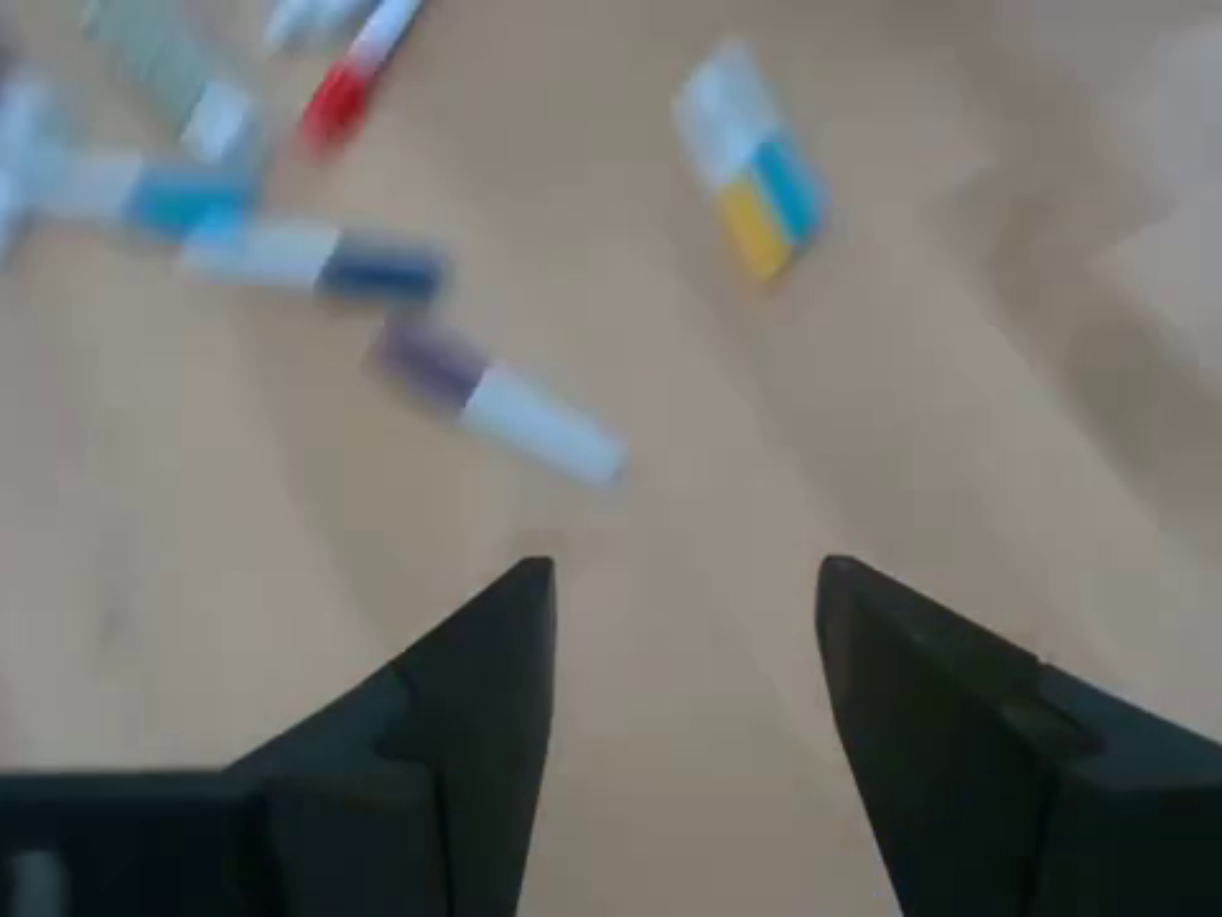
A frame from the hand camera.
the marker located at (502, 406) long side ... 9.1 cm.
